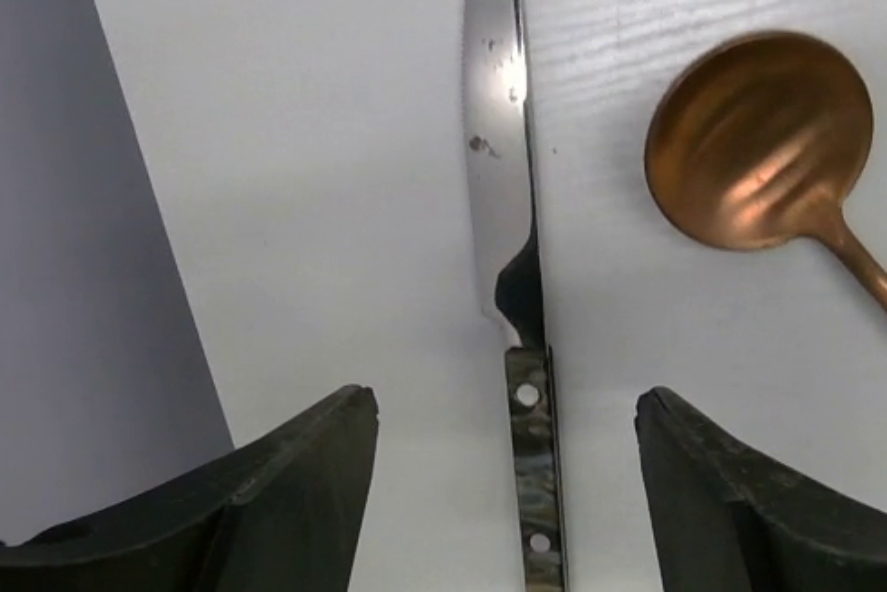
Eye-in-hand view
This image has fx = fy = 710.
Hey, is the hand aimed at the copper spoon to within about 3 cm? Return a boolean.
Answer:
False
Hey, is the hand aimed at the silver-bladed knife at (498,142) to within about 4 cm? Return a boolean.
Answer:
True
How far ahead of the fingertips is the silver-bladed knife at (498,142), measured along the gripper's pointing direction?
Answer:
About 6.5 cm.
In the approach direction, what's the distance between the fingertips and the copper spoon?
Answer:
About 3.8 cm.
